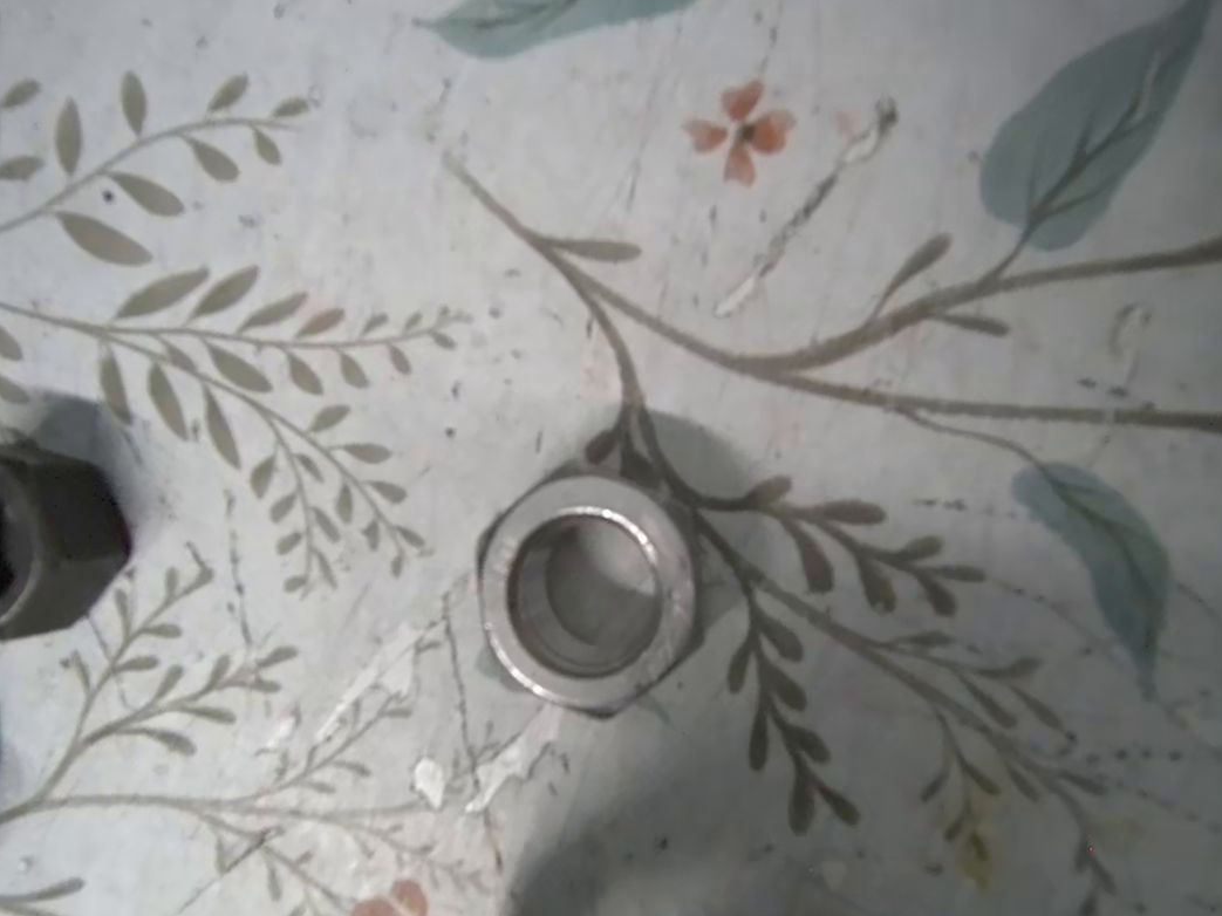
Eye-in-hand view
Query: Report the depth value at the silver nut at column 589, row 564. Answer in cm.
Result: approx. 9.6 cm
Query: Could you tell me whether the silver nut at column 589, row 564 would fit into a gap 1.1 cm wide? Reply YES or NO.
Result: NO
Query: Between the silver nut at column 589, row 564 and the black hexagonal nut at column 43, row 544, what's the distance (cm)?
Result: approx. 6.3 cm
